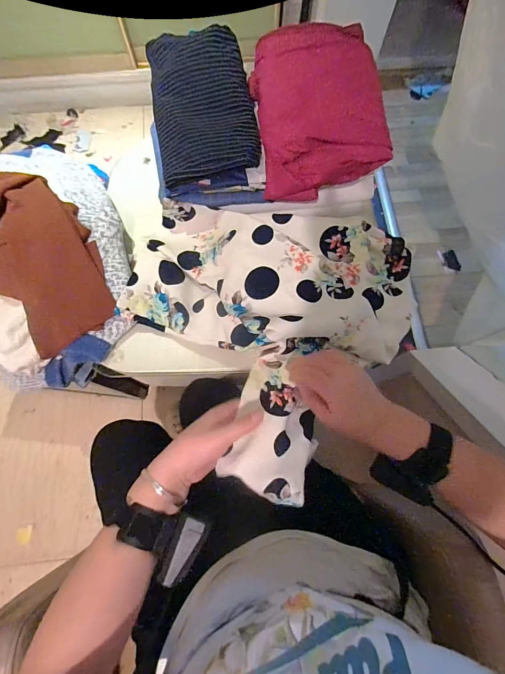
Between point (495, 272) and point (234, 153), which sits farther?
point (495, 272)

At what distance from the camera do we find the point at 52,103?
1.491 metres

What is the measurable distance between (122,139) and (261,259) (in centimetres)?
132.2

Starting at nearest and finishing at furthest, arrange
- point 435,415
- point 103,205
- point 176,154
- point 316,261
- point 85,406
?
point 316,261 → point 176,154 → point 103,205 → point 435,415 → point 85,406

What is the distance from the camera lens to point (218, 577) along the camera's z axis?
0.432 metres

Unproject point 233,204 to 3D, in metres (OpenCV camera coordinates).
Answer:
(-0.035, -0.236, 0.576)

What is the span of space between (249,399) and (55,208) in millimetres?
466

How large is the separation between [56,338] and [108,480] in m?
0.287

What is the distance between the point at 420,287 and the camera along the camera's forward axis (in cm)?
118.4

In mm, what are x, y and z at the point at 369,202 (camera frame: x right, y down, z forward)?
(222, -255, 612)

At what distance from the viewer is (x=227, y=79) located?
499mm

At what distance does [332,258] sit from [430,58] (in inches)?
52.41

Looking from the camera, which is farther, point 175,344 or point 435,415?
point 435,415

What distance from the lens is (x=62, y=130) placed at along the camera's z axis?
1388 mm

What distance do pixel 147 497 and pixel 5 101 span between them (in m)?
1.870

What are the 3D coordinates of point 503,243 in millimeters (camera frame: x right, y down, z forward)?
(524, -195, 672)

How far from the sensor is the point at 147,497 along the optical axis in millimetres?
343

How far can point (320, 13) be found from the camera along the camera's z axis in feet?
3.691

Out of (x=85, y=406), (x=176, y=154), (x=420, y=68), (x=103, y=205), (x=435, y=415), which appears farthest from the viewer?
(x=420, y=68)

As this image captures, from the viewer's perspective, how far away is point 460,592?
41.4 centimetres

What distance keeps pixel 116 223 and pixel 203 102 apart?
24.4cm

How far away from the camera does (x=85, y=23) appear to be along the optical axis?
4.388ft
